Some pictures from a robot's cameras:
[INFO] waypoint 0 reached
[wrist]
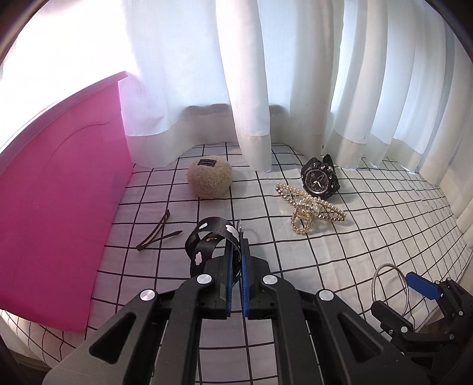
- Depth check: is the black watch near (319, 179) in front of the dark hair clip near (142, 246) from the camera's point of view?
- no
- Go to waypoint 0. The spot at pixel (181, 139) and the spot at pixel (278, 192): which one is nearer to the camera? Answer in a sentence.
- The spot at pixel (278, 192) is the nearer one.
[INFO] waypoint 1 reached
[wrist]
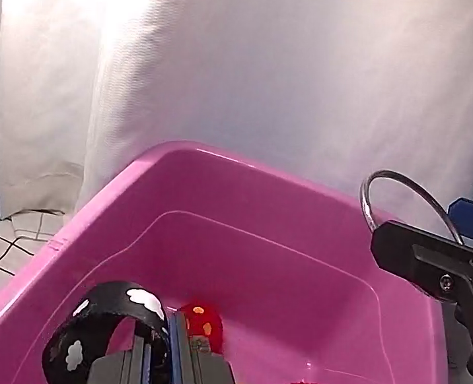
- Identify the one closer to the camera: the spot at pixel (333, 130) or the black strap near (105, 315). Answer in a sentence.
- The black strap near (105, 315) is closest.
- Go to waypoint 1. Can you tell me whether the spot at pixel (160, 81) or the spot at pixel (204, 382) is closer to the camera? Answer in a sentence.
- That would be the spot at pixel (204, 382).
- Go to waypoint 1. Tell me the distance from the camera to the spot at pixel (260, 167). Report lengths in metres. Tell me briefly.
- 0.342 m or so.
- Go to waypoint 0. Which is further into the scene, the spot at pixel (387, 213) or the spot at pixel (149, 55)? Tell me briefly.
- The spot at pixel (387, 213), by depth.
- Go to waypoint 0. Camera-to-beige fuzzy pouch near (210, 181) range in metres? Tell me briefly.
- About 0.236 m.
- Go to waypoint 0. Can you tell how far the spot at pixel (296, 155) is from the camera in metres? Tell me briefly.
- Looks like 0.352 m.
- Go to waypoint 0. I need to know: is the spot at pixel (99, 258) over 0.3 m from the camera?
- no
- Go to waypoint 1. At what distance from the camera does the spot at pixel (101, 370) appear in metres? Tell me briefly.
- About 0.085 m from the camera.
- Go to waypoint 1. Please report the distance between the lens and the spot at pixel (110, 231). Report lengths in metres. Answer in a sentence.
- The camera is 0.271 m from the spot at pixel (110, 231).
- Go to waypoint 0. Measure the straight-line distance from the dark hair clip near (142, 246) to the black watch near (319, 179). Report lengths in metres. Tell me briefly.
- Straight line: 0.262 m.
